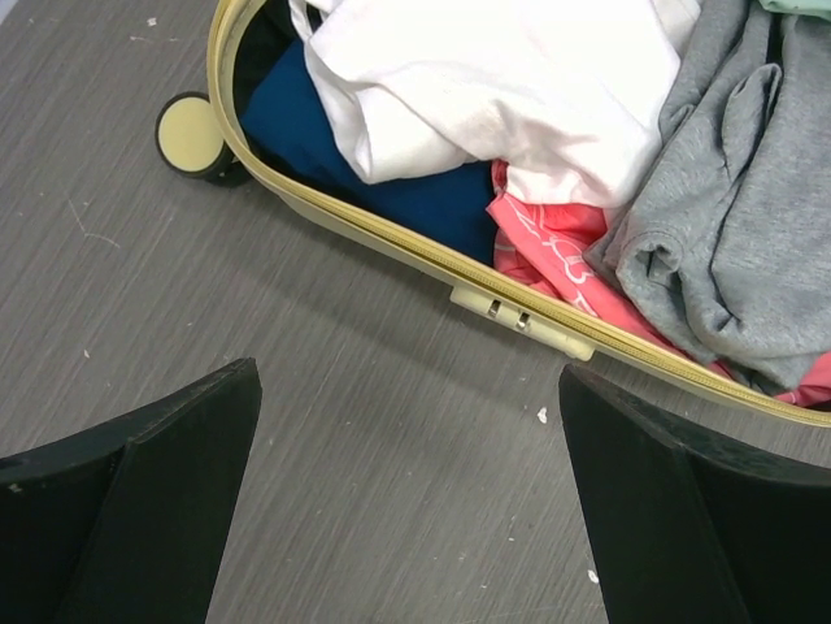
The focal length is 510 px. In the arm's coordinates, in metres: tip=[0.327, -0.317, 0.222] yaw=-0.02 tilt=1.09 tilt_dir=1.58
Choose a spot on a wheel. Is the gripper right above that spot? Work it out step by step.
Wheel: pixel (191, 148)
Spot straight below the gripper: (422, 399)
Gap right in the picture ≈ -0.149 m
Gap up in the picture ≈ 0.155 m
Picture right, in the arm's axes = (cos(yaw), sin(yaw)) = (cos(-0.02), sin(-0.02)) = (1.000, -0.020)
Picture up, in the arm's axes = (-sin(yaw), cos(yaw)) = (0.020, 1.000)
Move = gap right × picture right + gap up × picture up = -0.149 × (1.000, -0.020) + 0.155 × (0.020, 1.000) = (-0.146, 0.158) m
Target = tip + move = (0.327, -0.317) + (-0.146, 0.158) = (0.181, -0.159) m
Distance to move = √((-0.146)² + 0.158²) = 0.215 m
Lined up (within 0.02 m)? 0.215 ≥ 0.02, so no
